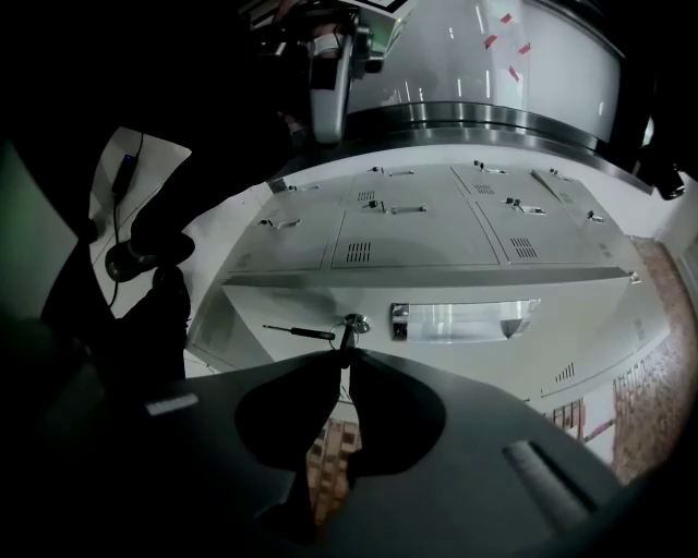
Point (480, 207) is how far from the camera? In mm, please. 415
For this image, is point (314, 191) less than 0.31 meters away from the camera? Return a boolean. False
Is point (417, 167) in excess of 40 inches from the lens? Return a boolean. False
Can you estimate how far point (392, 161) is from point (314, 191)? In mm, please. 384
